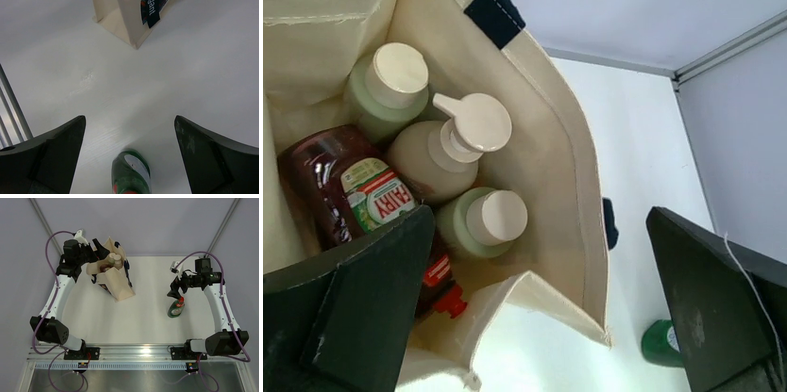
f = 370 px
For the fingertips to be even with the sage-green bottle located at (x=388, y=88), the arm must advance 0.161 meters.
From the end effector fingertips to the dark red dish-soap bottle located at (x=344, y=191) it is 0.222 meters.
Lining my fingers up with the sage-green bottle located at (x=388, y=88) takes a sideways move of 0.130 meters to the left.
